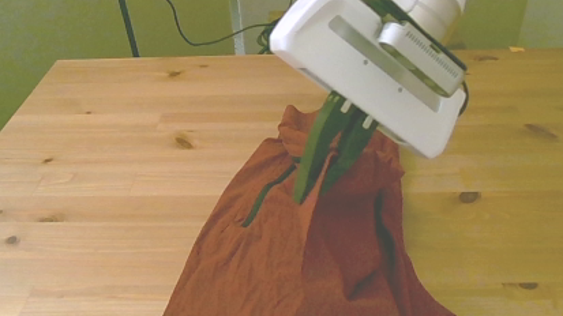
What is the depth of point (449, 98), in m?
0.520
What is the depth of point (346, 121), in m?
0.484
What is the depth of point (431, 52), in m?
0.491
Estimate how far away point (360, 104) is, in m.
0.483
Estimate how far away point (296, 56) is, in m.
0.455
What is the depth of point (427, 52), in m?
0.495
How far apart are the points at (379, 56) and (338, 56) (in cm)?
4.4
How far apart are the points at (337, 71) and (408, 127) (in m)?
0.092
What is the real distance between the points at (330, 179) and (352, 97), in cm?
7.6
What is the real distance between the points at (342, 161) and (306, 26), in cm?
12.7
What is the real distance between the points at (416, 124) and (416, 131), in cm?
0.6
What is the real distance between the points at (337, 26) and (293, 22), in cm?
4.3
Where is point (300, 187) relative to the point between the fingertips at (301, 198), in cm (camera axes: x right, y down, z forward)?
-0.1, -1.1, -0.8
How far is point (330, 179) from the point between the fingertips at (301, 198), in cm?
3.1
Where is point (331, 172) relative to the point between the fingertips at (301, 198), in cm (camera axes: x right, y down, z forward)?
2.7, -2.4, -0.2
